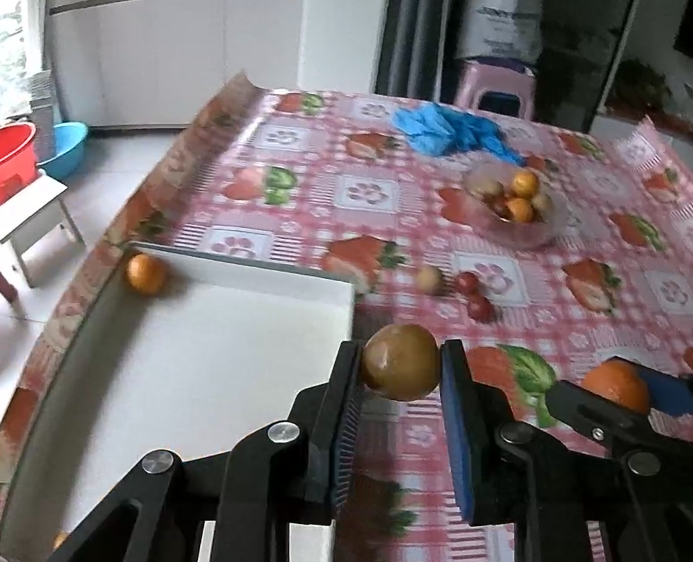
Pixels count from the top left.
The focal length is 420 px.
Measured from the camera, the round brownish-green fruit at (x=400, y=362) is 4 inches away.
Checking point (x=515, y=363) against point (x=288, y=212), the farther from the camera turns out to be point (x=288, y=212).
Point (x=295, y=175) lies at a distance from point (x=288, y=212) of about 3 inches.
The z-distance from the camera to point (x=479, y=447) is 3 inches.
